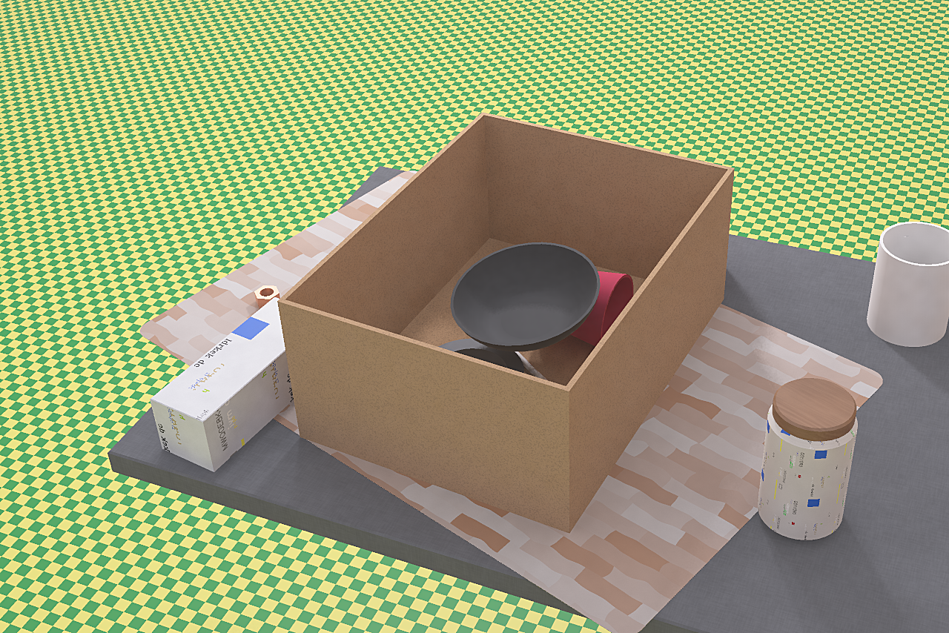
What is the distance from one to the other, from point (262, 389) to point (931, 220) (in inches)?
74.37

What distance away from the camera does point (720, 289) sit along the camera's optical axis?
147.7 cm

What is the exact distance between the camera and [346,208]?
5.545 ft

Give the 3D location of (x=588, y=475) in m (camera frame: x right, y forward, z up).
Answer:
(0.105, 1.231, -0.146)

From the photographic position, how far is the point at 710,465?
1.289 meters

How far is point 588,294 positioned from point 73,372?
1.450 meters

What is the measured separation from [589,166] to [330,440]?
0.425 m

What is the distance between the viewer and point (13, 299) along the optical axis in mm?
2722

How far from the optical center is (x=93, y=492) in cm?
226.1

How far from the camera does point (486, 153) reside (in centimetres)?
154.6

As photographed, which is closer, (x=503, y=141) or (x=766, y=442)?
(x=766, y=442)

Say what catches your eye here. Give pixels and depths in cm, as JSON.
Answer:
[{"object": "mug", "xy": [910, 287], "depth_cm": 137.7}, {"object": "jar", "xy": [807, 458], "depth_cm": 114.1}]

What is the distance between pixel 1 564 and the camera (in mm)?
2138

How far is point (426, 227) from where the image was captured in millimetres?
1464

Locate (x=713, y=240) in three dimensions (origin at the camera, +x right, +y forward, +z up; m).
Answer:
(0.250, 1.401, 0.079)

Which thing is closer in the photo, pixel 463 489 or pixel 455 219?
pixel 463 489

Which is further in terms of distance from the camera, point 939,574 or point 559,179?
point 559,179

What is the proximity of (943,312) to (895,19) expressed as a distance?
2.394 meters
